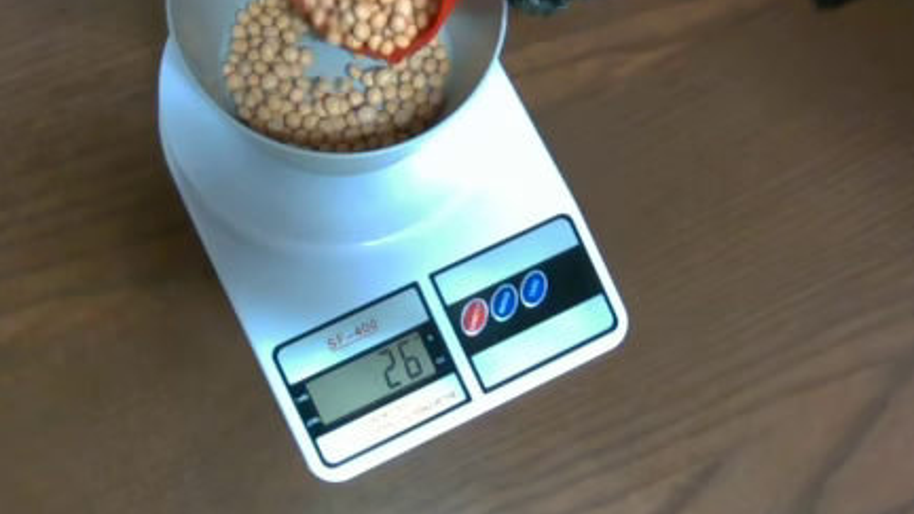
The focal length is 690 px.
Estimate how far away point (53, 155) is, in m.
0.315
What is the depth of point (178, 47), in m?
0.234
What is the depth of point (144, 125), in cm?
31.9
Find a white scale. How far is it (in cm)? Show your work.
Position in the image: (417, 280)
Endpoints: (220, 278), (533, 129)
Span in pixels = √((533 - 220)² + (278 - 129)²) = 347 px
Real span ≈ 15.1 cm
Distance = focal length × real span / span in pixels = 690 × 15.1 / 347 = 30.0 cm
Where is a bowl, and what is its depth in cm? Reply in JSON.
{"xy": [477, 45], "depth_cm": 25.9}
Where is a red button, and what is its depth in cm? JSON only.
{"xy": [477, 311], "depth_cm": 29.2}
